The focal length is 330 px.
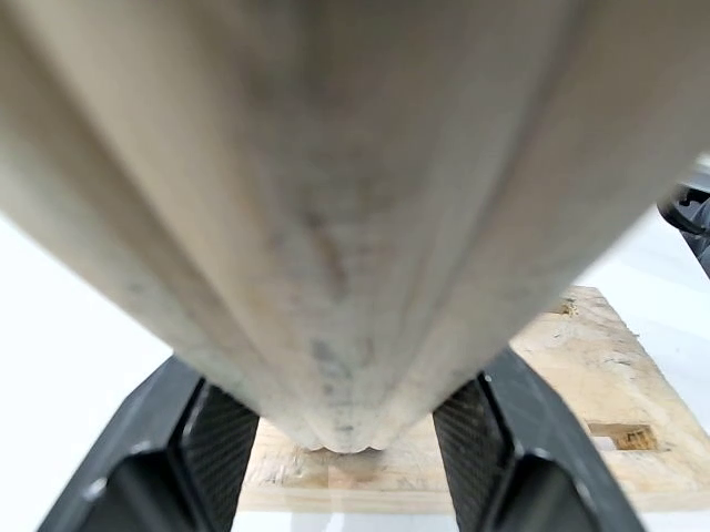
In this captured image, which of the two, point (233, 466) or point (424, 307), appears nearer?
point (424, 307)

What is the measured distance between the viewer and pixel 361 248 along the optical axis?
0.037 meters

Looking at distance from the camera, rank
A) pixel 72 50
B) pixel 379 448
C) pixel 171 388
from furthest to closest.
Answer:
pixel 379 448 > pixel 171 388 > pixel 72 50

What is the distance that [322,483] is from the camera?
99 mm

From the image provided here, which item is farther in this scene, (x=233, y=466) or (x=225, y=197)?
(x=233, y=466)

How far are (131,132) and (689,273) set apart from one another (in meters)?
0.474

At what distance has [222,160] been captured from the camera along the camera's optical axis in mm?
31

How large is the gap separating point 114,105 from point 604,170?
45 mm

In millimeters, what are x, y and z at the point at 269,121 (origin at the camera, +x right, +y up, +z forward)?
(-7, 14, 29)

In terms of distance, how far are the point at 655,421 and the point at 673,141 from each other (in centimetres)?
13.1

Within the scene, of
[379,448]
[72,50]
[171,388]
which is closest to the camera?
[72,50]

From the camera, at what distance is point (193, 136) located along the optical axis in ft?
0.098

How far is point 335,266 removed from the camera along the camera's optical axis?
0.127 feet

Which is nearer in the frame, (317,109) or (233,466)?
(317,109)

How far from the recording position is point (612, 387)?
0.128 meters

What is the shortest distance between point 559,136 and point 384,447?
0.285 feet

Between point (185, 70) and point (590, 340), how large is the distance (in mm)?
170

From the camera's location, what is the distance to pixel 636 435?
117 millimetres

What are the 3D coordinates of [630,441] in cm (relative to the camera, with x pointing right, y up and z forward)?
(9.7, -5.5, 11.7)

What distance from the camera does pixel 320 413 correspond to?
71 millimetres

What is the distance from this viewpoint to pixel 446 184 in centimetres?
3.3

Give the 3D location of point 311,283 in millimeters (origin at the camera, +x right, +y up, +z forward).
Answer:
(-5, 0, 40)

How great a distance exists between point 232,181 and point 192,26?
1.2cm
